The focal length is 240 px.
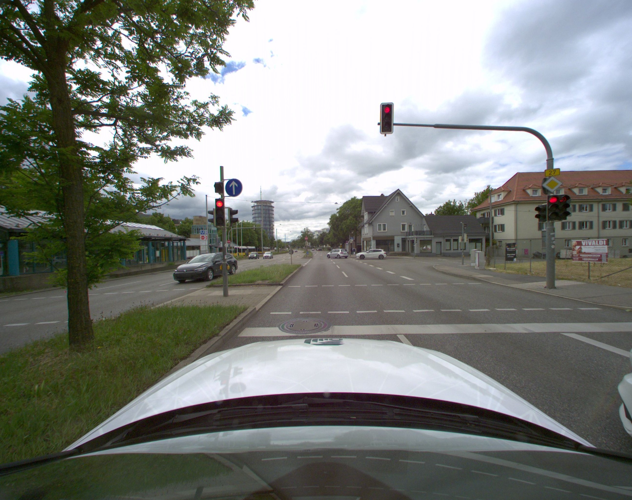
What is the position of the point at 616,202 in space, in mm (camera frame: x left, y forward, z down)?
(-49323, 39429, -7547)

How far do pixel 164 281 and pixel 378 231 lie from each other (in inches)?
1430

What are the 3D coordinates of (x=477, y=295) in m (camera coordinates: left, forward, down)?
(-5.04, 7.57, 1.48)

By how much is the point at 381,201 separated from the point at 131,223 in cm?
4771

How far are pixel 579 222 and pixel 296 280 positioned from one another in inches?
2075

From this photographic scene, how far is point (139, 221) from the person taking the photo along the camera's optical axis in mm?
3610

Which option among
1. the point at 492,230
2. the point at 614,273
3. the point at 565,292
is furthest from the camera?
the point at 492,230

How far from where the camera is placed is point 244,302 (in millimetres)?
6842

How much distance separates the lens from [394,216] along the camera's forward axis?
43.6 meters

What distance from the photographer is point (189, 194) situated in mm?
3664

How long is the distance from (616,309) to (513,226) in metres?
43.0

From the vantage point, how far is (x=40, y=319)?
5.97m

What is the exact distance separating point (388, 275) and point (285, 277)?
5.84 metres

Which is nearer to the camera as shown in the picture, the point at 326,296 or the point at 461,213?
the point at 326,296

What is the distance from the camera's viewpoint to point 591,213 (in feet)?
129

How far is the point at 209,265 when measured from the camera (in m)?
12.7

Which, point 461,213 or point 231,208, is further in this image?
point 461,213

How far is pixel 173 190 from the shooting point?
4025 millimetres

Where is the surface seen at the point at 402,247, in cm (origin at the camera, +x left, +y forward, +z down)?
(-1543, 4424, -24)

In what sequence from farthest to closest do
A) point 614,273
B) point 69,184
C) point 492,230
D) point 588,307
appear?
point 492,230 → point 614,273 → point 588,307 → point 69,184

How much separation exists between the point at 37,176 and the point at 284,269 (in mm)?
11868

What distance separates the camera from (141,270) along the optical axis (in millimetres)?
20537

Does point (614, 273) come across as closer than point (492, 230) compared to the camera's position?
Yes
